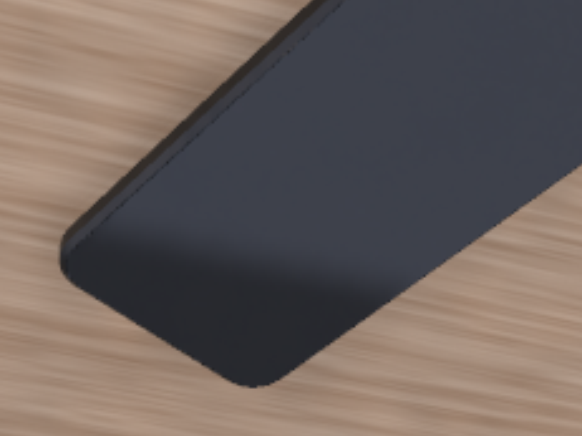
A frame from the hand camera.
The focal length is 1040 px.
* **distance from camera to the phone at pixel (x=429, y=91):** 0.233 m
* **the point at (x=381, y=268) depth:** 0.263 m
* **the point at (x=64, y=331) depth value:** 0.274 m
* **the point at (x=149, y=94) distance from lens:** 0.232 m
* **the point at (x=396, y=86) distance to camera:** 0.231 m
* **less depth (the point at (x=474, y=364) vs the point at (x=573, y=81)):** The point at (x=573, y=81)
